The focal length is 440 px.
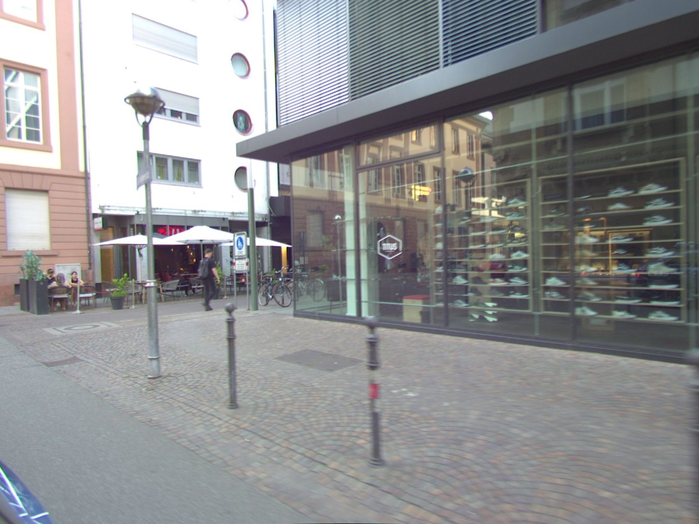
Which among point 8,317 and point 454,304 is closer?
point 454,304

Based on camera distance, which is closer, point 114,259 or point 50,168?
point 50,168

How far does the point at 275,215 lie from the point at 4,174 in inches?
434

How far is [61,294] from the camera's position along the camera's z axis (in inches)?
539

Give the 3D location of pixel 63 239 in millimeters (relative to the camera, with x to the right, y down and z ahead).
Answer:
(-10842, -823, 16560)

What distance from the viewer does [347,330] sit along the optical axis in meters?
8.35

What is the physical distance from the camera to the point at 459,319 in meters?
8.67

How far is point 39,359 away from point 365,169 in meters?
6.58

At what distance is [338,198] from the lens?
27671mm

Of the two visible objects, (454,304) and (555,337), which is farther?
(454,304)

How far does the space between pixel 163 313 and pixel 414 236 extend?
8.11 metres

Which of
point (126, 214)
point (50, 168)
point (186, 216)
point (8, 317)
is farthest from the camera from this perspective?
point (186, 216)

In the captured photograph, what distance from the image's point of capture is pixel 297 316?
33.5ft

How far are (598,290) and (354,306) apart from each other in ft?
15.4

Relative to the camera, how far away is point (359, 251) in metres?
8.90

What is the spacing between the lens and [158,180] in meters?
19.5

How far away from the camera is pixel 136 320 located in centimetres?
1119

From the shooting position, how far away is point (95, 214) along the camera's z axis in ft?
56.9

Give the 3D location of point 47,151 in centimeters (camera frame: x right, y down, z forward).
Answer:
(-1123, -398, 1622)

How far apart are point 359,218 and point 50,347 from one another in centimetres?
627

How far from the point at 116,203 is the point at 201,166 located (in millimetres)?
4308

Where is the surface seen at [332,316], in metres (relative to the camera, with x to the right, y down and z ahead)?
(-0.36, 1.15, 9.41)

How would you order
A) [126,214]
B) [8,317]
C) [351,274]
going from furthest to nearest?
[126,214]
[8,317]
[351,274]
